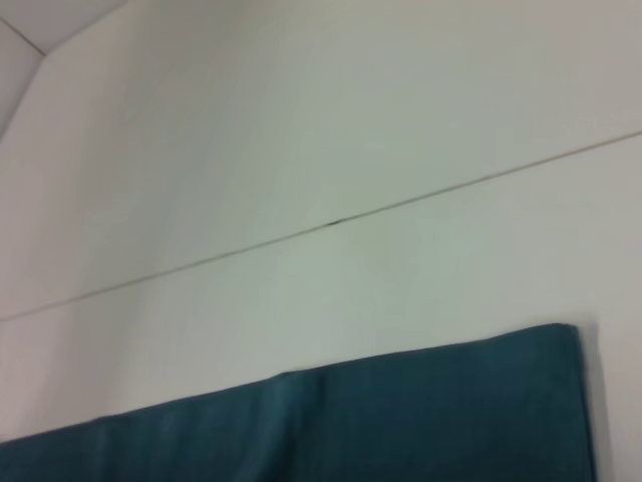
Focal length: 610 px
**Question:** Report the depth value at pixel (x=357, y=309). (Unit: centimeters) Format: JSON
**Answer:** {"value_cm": 39.0}

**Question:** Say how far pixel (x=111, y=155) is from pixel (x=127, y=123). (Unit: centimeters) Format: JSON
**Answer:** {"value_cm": 5.1}

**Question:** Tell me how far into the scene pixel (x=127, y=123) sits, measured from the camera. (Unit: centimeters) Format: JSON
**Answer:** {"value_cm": 75.8}

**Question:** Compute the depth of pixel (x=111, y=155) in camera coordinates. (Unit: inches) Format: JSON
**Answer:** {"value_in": 28.9}

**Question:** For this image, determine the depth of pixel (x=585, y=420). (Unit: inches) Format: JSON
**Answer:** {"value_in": 10.9}

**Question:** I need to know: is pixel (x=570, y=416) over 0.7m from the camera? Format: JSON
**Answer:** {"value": false}

